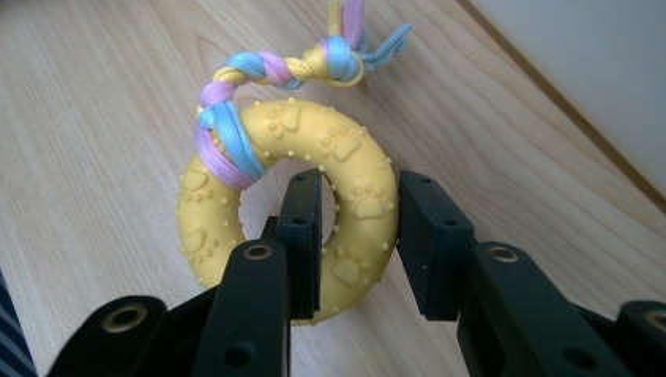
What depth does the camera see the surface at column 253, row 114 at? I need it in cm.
9.7 cm

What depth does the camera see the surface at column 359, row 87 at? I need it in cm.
15.3 cm

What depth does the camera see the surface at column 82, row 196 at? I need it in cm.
16.2 cm

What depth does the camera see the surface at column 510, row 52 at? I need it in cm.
14.7 cm

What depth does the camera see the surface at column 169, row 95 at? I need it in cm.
16.9 cm

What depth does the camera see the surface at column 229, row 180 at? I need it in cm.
9.7 cm

